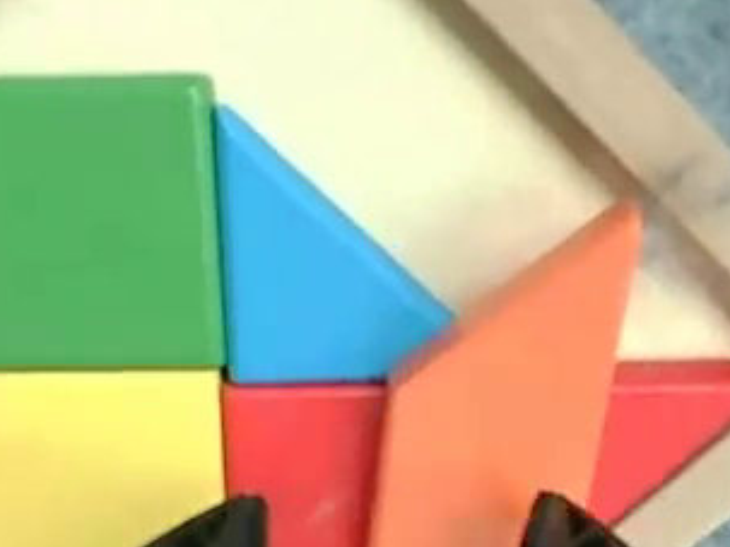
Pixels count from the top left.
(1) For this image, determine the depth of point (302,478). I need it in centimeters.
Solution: 13.7
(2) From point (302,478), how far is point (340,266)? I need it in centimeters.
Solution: 2.8
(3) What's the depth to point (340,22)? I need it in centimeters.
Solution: 12.9
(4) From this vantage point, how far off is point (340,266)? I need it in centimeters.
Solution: 12.9
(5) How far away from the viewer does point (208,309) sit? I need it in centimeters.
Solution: 13.0
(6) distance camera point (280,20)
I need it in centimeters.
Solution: 12.9
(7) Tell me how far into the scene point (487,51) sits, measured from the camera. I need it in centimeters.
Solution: 13.0
